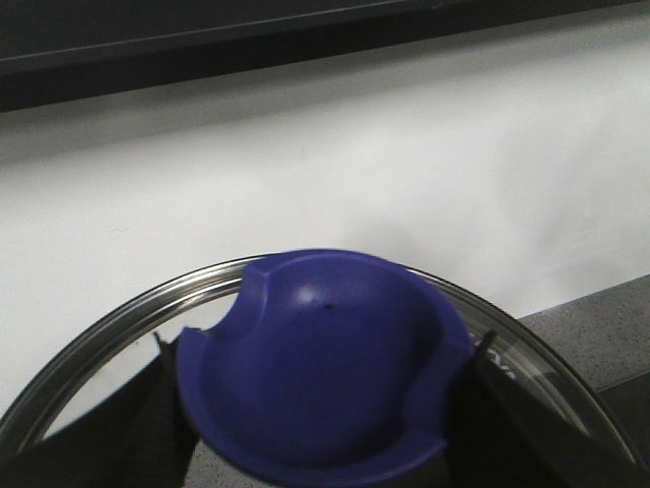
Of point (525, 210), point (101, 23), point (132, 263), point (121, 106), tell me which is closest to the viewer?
point (101, 23)

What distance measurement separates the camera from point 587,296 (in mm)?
531

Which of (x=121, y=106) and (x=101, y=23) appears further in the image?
(x=121, y=106)

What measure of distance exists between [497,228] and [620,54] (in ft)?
0.544

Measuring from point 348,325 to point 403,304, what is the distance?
0.044ft

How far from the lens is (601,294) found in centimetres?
53.2

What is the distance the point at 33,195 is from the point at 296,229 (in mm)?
171

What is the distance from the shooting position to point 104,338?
0.552 ft

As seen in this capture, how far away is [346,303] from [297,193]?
0.249 metres

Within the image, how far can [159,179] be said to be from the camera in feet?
1.060

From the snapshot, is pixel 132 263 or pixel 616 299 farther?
pixel 616 299

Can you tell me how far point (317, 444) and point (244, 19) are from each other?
0.192 meters

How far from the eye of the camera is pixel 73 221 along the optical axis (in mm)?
317

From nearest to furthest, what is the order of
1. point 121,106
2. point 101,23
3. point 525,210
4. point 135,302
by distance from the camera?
point 135,302 < point 101,23 < point 121,106 < point 525,210

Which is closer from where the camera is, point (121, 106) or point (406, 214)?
point (121, 106)

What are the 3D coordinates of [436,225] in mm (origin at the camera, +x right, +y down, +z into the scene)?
(93, 1, 421)

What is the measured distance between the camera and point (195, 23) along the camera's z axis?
0.727ft

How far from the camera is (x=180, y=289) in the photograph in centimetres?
18.3

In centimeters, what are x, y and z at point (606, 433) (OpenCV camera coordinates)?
(9.2, 6.9, 16.6)

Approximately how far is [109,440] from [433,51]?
331 millimetres

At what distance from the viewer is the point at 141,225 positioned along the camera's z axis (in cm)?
33.4

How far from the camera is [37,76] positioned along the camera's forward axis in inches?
8.41

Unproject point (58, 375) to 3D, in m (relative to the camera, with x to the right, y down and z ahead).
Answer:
(-0.084, 0.048, 0.159)
